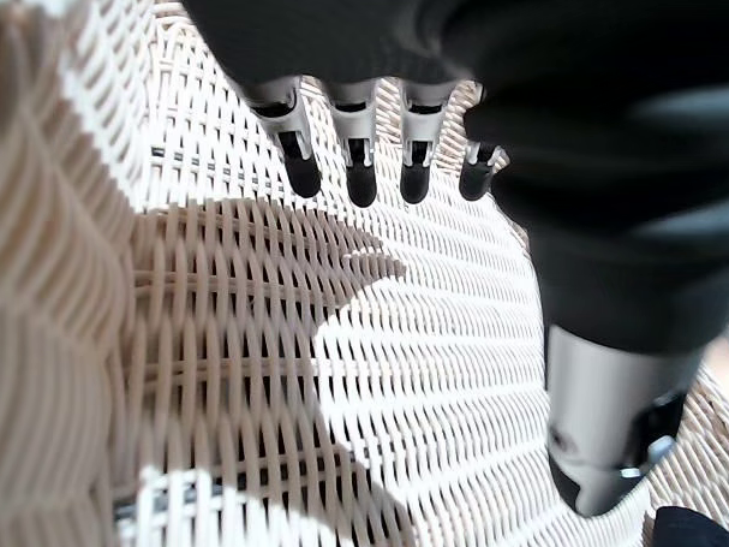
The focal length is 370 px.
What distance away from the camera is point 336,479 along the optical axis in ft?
0.35

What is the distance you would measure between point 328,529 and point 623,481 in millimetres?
71

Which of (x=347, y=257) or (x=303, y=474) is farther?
(x=347, y=257)

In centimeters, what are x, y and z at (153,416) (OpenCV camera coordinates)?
(-5.1, 3.4, 8.9)

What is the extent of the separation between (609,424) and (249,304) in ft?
0.33

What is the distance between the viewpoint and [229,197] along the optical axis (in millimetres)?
147

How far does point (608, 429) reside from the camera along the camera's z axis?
0.07 m

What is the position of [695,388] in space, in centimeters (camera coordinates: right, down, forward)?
(21.3, 7.4, 23.5)

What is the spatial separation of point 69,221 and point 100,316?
0.02 m

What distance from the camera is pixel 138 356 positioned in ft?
0.31

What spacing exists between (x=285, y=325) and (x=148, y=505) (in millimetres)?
62

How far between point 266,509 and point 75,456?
0.04 m

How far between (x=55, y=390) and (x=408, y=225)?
0.584ft

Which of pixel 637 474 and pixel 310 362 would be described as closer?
pixel 637 474

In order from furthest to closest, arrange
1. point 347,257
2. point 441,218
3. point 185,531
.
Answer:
point 441,218 → point 347,257 → point 185,531

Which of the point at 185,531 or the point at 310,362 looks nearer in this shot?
the point at 185,531

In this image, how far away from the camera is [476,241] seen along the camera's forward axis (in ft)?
0.86

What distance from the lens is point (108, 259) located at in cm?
9.0

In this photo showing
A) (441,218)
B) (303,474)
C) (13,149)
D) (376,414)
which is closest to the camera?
(13,149)

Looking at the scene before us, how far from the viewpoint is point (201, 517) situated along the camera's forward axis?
3.22 inches

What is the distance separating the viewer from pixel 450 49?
0.06 metres

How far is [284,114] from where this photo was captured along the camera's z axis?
11.2cm

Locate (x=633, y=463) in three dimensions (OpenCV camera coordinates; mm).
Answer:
(50, 36, 68)
